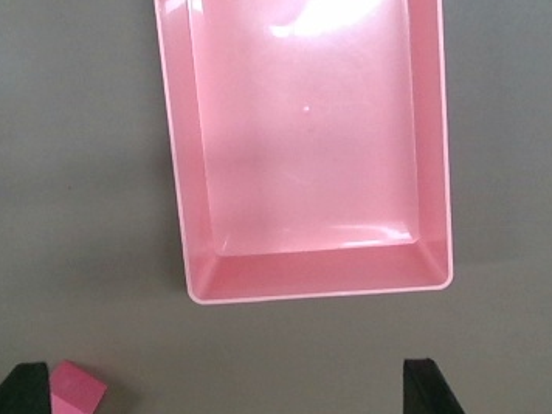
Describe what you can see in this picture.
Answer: A shallow pink tray with nothing in it lies on a plain grey surface, with light reflecting off its shiny inside. A small darker pink block sits near the bottom left corner. Two black gripper fingers show at the bottom edge.
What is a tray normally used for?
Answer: A tray is used for holding or carrying things.
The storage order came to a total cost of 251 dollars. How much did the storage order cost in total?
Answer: 251 dollars
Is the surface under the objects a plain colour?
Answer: Yes, it is plain.
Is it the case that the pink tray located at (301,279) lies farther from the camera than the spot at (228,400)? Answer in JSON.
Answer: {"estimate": false}
